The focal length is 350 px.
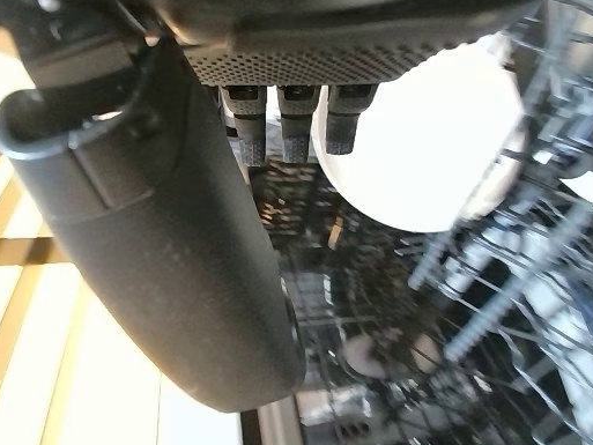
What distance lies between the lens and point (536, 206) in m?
0.315

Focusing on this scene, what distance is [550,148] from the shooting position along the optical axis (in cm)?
29.6

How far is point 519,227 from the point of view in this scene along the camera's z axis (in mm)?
331

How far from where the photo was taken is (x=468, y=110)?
1.061 ft

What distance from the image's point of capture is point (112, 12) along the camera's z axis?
4.3 centimetres

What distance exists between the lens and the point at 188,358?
6.7 centimetres

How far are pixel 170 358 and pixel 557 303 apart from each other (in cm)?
35.2

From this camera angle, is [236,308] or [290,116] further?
[290,116]

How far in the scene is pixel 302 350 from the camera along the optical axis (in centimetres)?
9.6

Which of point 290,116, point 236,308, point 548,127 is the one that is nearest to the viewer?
point 236,308

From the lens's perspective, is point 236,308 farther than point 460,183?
No

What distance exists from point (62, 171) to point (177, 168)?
0.046 feet

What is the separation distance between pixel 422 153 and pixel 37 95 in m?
0.346

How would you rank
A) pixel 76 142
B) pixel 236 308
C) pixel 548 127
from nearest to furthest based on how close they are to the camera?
pixel 76 142 → pixel 236 308 → pixel 548 127

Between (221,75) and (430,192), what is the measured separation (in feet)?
1.014

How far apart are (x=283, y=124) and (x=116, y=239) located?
12.9cm

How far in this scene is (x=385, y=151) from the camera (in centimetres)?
36.9

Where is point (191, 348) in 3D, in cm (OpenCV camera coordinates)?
(-2.0, 2.4, 6.5)

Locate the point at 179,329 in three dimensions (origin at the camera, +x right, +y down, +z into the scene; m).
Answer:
(-0.021, 0.019, 0.062)

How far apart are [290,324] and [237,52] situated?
0.059m

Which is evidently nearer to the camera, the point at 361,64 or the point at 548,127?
the point at 361,64

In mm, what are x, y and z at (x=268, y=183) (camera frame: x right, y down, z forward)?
(-41, -57, 506)

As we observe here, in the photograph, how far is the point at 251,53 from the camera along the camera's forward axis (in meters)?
0.062
